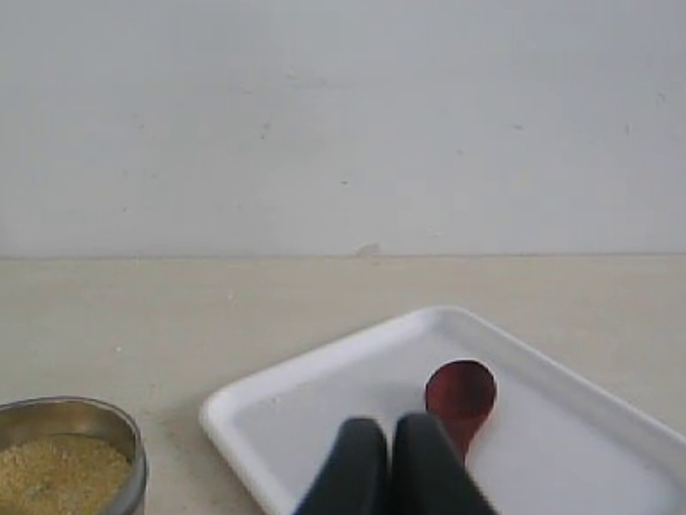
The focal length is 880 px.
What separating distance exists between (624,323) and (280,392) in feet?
0.76

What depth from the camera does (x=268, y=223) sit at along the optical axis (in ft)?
2.47

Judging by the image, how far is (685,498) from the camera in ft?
1.38

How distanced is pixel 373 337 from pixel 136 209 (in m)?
0.30

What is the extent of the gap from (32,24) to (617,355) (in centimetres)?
51.8

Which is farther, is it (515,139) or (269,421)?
(515,139)

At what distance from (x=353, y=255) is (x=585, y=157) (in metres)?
0.21

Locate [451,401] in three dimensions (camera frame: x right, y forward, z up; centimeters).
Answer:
(6.2, 50.1, -8.3)

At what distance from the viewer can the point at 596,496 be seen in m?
0.43

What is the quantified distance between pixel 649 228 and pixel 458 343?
189mm

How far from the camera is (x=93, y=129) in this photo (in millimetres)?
755

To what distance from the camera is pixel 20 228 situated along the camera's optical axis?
83.2 cm

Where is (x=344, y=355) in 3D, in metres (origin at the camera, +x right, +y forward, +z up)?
(0.001, 0.581, -0.065)

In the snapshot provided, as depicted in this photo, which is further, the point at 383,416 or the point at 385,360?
the point at 385,360

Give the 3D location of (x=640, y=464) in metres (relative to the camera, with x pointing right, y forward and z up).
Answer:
(0.154, 0.449, -0.107)

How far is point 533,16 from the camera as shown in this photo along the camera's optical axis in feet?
2.00

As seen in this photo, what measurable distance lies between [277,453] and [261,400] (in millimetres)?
58

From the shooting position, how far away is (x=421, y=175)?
691mm

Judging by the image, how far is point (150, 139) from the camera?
2.444ft

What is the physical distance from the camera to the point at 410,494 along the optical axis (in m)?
0.09

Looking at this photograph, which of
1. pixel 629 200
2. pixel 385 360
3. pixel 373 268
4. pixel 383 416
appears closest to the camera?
pixel 383 416

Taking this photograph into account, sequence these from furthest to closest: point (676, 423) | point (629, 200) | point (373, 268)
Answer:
point (373, 268) → point (629, 200) → point (676, 423)

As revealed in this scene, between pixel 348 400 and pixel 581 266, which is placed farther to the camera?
pixel 581 266
